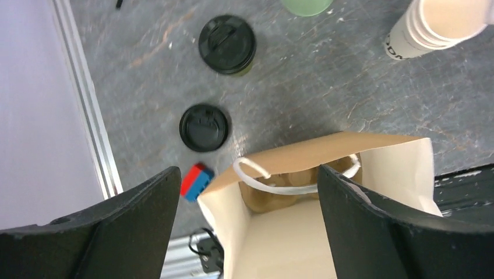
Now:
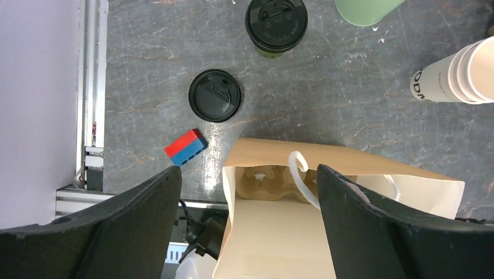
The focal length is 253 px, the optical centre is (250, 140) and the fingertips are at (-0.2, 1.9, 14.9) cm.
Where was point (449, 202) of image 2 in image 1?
[426, 161]
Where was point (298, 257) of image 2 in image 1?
[308, 258]
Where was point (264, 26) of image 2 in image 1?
[217, 54]
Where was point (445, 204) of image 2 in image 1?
[424, 164]
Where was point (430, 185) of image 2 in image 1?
[405, 149]
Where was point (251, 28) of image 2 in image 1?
[207, 61]
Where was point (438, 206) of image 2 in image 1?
[419, 167]
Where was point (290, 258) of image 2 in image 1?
[301, 261]
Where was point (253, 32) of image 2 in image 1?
[210, 63]
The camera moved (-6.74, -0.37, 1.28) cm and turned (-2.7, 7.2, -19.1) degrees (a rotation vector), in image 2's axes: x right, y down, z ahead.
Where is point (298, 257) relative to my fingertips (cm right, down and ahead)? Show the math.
Match in image 1: (308, 258)
Lens distortion: small
With the camera's turn undone = (308, 258) rotated by (2.7, -7.2, 19.1) degrees = (237, 250)
Disparity in x = 237 - 298 = -61 px
Pixels from centre = 237 - 250 = -13 px
Depth = (focal length × move right - pixels from centre × move ahead) / disparity = (253 × (-6.74) - (-13) × 1.28) / (-61) = (-1705.22 - (-16.64)) / (-61) = -1688.58 / (-61) = 27.7 cm
Right of the camera ≈ 5.3 cm
Down from the camera ≈ 13.0 cm
From the fingertips = (right, down, depth) - fingertips = (5.3, 13.0, 27.7) - (-0.2, 1.9, 14.9) = (5.5, 11.1, 12.8) cm
Between the fingers? no
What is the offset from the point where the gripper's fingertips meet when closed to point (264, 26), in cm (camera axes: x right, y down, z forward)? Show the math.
Match in image 1: (217, 54)
Lens distortion: small
With the camera's turn undone = (217, 54) rotated by (2.7, -7.2, 19.1) degrees = (217, 27)
Disparity in x = 217 - 264 = -47 px
Pixels from centre = 217 - 250 = -33 px
Depth = (focal length × move right - pixels from centre × move ahead) / disparity = (253 × (-6.74) - (-33) × 1.28) / (-47) = (-1705.22 - (-42.24)) / (-47) = -1662.98 / (-47) = 35.4 cm
Right of the camera = (x - centre x) × depth / focal length = (264 - 250) × 35.4 / 253 = 2.0 cm
Down from the camera = (y - centre y) × depth / focal length = (26 - 140) × 35.4 / 253 = -16.0 cm
From the fingertips = (right, down, depth) - fingertips = (2.0, -16.0, 35.4) - (-0.2, 1.9, 14.9) = (2.2, -17.9, 20.5) cm
Between the fingers? no
